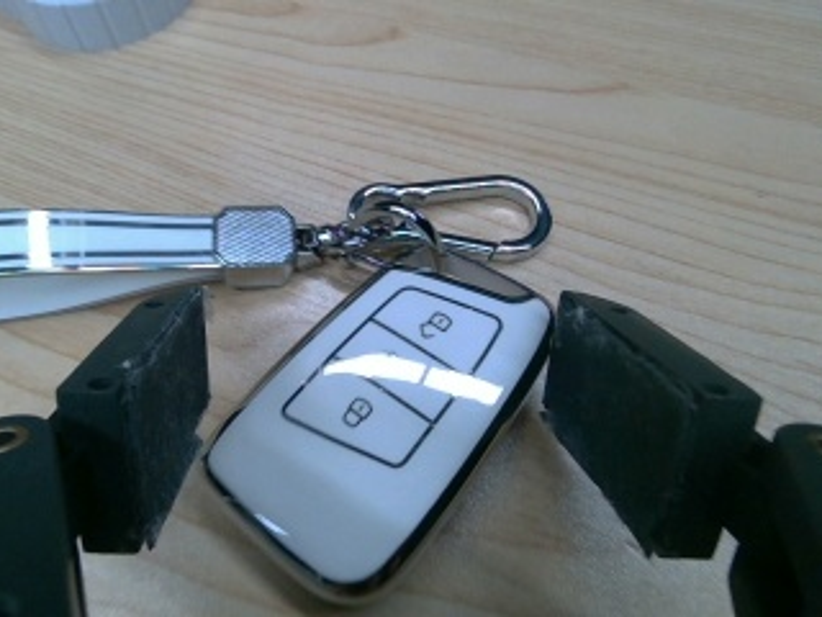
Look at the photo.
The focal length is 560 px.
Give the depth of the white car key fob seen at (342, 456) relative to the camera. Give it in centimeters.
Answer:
9.3 cm
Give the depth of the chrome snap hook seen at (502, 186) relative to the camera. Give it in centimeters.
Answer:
13.3 cm
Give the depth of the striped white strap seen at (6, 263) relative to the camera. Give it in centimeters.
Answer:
11.5 cm
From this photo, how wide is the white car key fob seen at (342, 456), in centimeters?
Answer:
3.7 cm
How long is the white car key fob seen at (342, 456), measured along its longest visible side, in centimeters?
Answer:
6.2 cm
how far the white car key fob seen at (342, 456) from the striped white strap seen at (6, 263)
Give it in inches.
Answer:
3.2 in
